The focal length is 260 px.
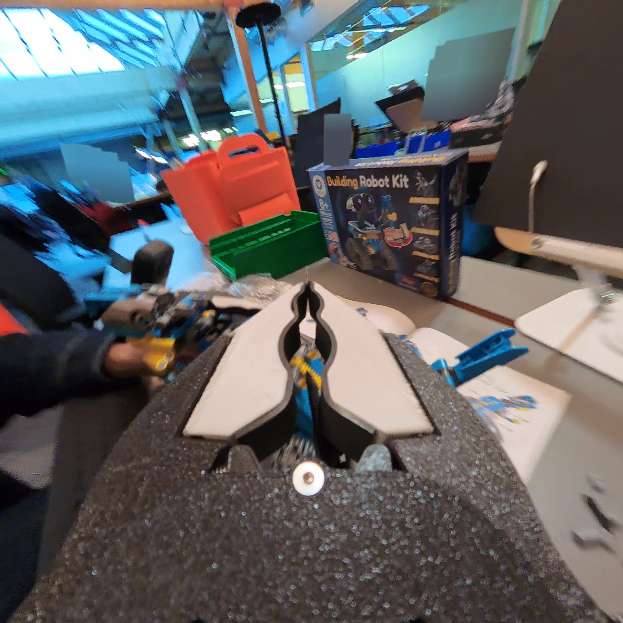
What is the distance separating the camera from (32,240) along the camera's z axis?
346.0 cm

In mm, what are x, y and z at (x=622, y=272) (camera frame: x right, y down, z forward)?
(283, -36, 238)

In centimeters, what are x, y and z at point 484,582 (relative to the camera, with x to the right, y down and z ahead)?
(2.6, 4.1, 3.9)

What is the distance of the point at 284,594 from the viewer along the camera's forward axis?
0.038 metres

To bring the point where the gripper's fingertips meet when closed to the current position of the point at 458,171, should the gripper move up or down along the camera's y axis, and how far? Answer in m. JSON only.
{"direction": "up", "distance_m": 0.172}

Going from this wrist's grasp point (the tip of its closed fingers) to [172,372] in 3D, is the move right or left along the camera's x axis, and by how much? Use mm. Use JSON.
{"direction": "left", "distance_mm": 113}

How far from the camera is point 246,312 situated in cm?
35.8

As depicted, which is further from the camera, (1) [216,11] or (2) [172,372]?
(1) [216,11]

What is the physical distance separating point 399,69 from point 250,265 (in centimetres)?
483.5

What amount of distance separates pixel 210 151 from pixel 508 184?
95.3cm

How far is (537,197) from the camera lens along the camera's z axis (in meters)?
0.303

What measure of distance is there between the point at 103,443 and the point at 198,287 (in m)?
0.408

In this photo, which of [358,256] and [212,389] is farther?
[358,256]

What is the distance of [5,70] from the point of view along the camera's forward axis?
3.951 metres

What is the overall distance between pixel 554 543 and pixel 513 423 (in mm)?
97

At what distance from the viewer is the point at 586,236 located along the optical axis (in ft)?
0.865

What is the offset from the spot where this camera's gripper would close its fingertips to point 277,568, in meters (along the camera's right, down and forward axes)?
(-0.005, 0.055, -0.111)

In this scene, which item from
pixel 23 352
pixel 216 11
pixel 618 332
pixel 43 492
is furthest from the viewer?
pixel 216 11

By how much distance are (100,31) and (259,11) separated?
4.279 metres

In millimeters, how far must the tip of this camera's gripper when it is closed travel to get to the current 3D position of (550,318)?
410

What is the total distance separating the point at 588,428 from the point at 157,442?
0.368 meters

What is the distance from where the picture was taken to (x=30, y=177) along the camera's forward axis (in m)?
4.321

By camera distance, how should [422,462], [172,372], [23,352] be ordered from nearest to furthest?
[422,462], [172,372], [23,352]

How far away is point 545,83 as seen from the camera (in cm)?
29.3

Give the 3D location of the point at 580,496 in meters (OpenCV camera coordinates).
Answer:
(0.219, 0.151, 0.212)

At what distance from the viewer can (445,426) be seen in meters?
0.065

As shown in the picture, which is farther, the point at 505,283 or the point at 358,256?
the point at 358,256
